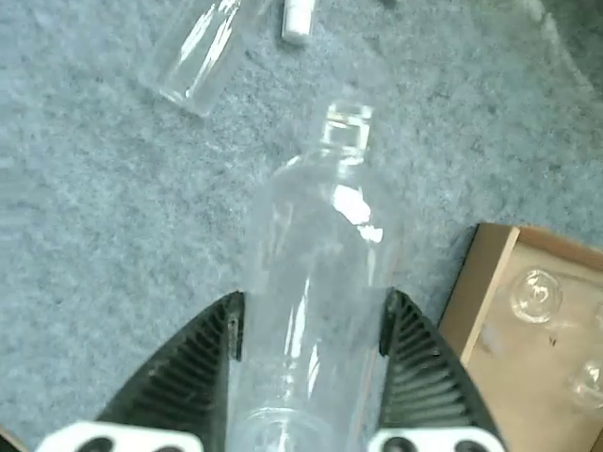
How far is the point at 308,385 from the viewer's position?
0.15 metres

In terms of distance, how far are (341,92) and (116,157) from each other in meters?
0.14

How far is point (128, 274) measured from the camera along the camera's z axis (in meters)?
0.26

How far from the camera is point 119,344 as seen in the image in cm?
26.5

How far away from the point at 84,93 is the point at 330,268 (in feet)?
0.66

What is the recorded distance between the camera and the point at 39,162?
251mm

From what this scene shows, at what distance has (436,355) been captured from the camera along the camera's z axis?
0.10 m

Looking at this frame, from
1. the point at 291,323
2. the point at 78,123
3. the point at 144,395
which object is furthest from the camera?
the point at 78,123

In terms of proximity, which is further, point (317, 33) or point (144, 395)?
point (317, 33)

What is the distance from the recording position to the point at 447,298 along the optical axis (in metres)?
0.28

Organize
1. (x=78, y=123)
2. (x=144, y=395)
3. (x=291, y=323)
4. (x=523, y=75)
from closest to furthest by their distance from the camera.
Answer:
(x=144, y=395) < (x=291, y=323) < (x=78, y=123) < (x=523, y=75)

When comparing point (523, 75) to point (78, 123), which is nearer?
point (78, 123)

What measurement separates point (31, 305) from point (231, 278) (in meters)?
0.12

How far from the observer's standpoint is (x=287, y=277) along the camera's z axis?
14.2 centimetres

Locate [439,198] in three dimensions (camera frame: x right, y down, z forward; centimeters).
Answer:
(8.3, -1.8, 27.7)

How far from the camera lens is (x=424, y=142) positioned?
273 millimetres

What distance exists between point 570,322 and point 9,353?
36.2 centimetres

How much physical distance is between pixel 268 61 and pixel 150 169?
0.10 m

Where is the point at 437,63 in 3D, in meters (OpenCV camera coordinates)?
(0.079, -0.103, 0.270)

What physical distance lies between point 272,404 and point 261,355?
0.02m

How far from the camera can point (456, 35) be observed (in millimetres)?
270

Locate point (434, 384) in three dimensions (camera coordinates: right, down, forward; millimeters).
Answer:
(27, 34, 92)

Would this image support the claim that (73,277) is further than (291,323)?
Yes
